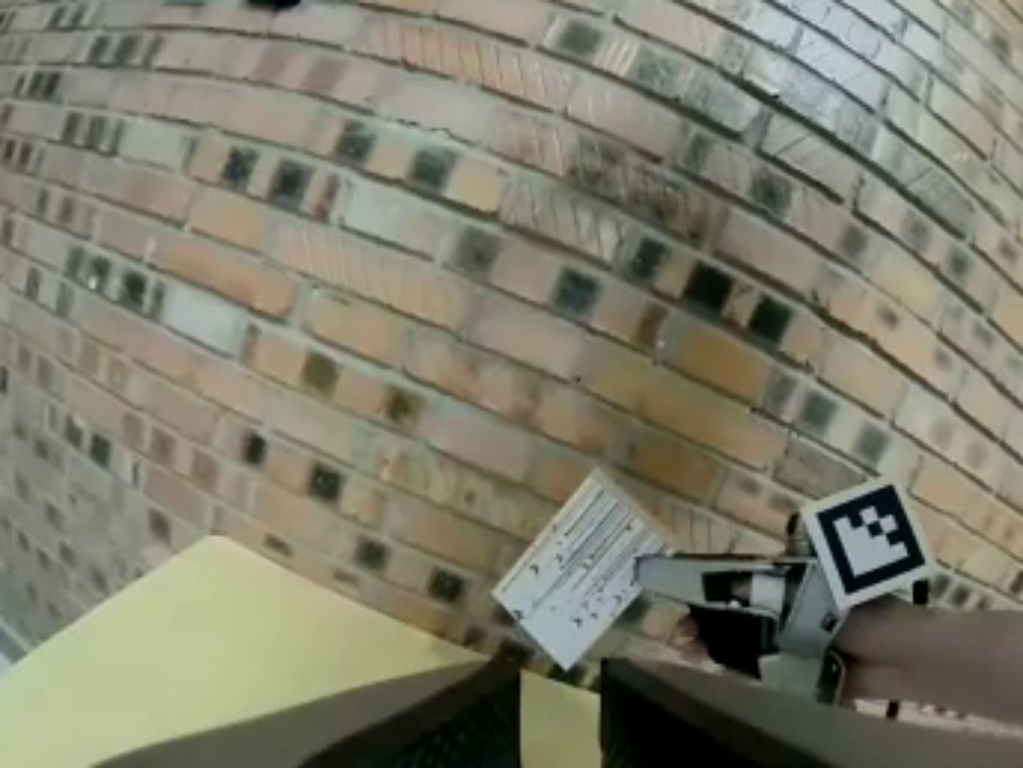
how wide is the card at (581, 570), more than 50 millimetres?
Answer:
Yep.
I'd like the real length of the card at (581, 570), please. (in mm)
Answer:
I'd say 139 millimetres.
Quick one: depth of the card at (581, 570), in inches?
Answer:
Roughly 13.7 inches from the viewpoint.
